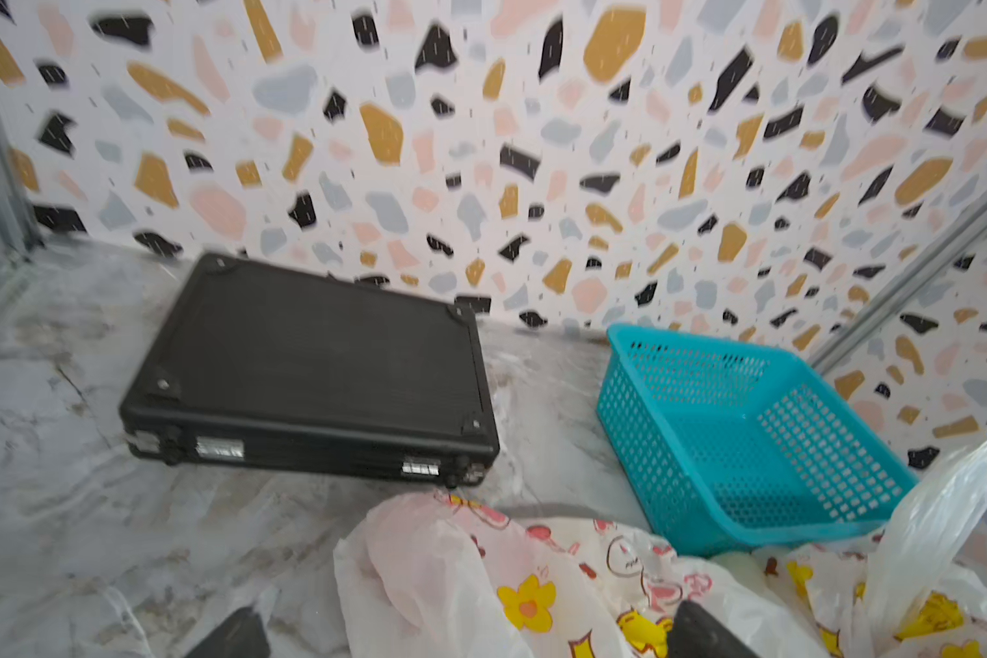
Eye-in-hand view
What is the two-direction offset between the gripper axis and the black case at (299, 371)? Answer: 141 millimeters left and 74 millimeters down
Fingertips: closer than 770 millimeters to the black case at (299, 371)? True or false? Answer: true
